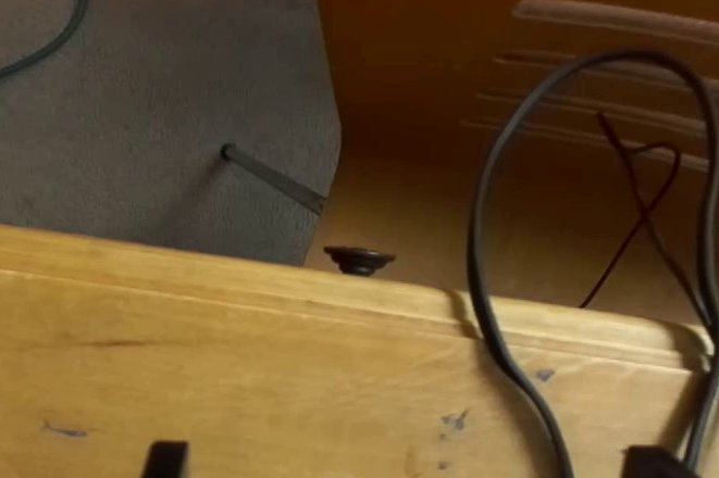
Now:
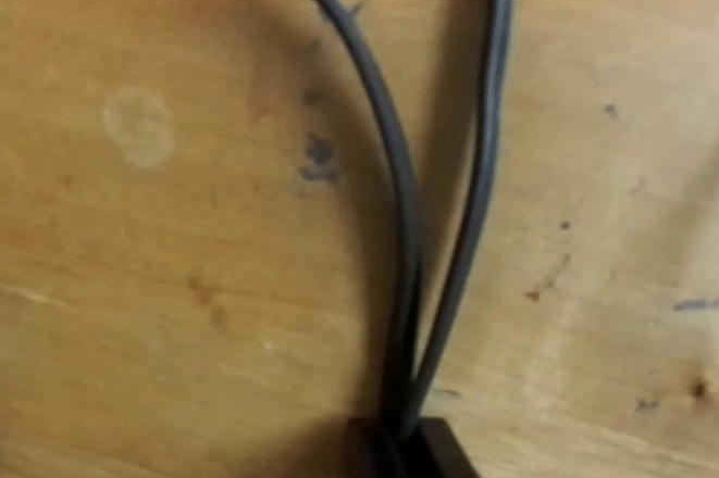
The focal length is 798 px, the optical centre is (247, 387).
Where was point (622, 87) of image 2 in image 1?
[627, 439]
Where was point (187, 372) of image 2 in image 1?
out of view
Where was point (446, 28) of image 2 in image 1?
[518, 419]
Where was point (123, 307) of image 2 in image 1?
out of view
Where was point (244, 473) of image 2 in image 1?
out of view
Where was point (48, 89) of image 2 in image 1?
out of view
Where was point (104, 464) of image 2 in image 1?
out of view
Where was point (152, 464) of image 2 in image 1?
out of view
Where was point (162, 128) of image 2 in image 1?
out of view
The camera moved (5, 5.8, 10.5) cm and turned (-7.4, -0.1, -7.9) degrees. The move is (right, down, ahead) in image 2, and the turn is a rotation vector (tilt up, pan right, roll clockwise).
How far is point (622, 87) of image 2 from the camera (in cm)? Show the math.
Same point in image 1: (627, 439)
Lens distortion: small
With the camera's turn undone = (627, 439) rotated by (7.4, 0.1, 7.9) degrees = (623, 388)
Parallax in y = 388 - 87 = 301 px
Pixels from centre = 388 - 387 = 1 px
Depth = (focal length * move down - pixels from centre * move ahead) / parallax = (798 * 5.8 - 1 * 10.5) / 301 = (4628.4 - 10.5) / 301 = 4617.9 / 301 = 15.3 cm
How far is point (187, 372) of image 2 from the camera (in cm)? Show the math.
Same point in image 1: out of view, so can't triangulate
Estimated depth: about 17.2 cm
